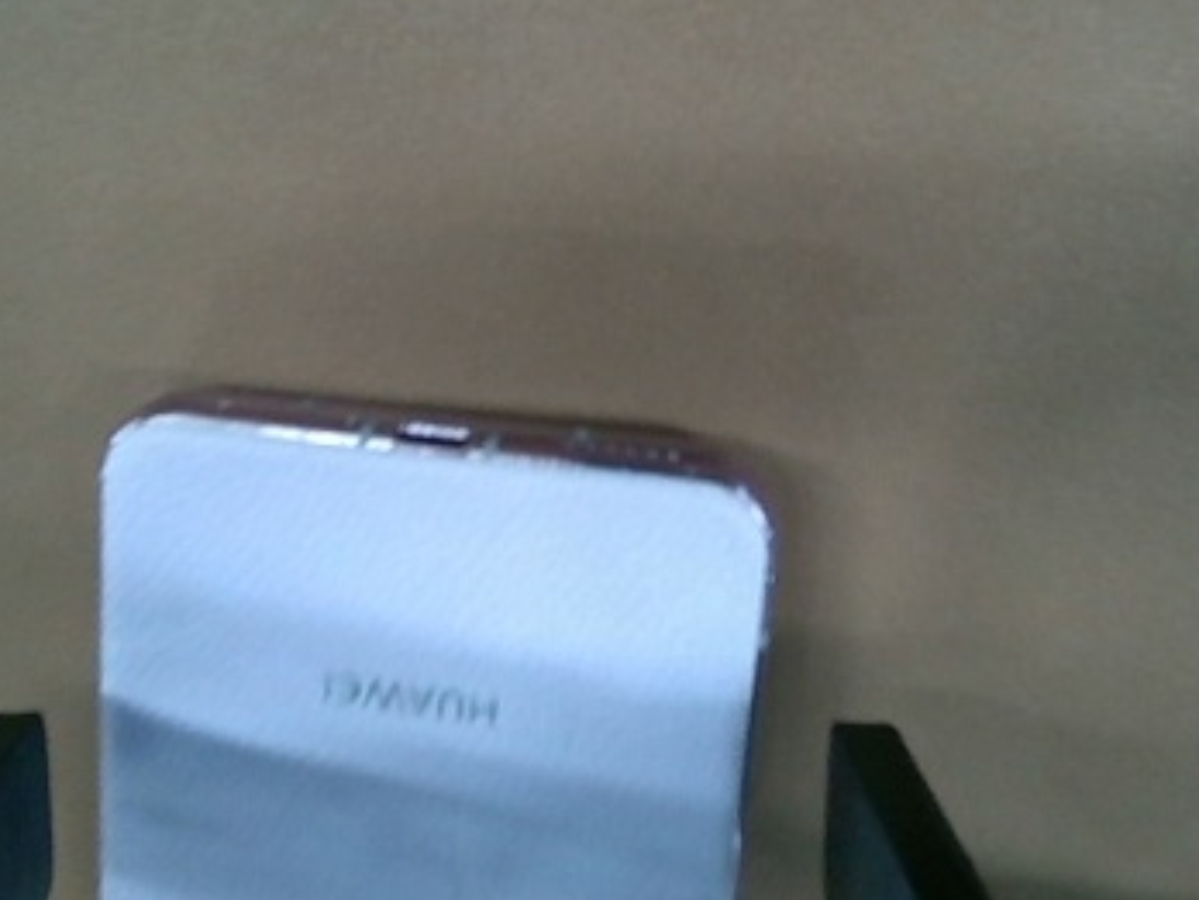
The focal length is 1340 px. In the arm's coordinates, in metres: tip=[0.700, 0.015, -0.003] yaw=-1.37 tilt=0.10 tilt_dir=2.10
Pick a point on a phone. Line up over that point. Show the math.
Phone: pixel (428, 787)
Where the gripper would land: (451, 756)
Gap right in the image ≈ 0.000 m
Gap up in the image ≈ 0.005 m (measured parallel to the ground, though from here the point appears below the landing spot)
Image right, in the arm's axes = (cos(yaw), sin(yaw)) = (cos(-1.37), sin(-1.37)) = (0.199, -0.980)
Image up, in the arm's axes = (-sin(yaw), cos(yaw)) = (0.980, 0.199)
Move = gap right × image right + gap up × image up = 0.000 × (0.199, -0.980) + 0.005 × (0.980, 0.199) = (0.005, 0.001) m
Goal = tip + move = (0.700, 0.015) + (0.005, 0.001) = (0.705, 0.016) m
Distance to move = √(0.005² + 0.001²) = 0.005 m
Lined up to begin with (within 0.02 m)? 0.005 < 0.02, so yes
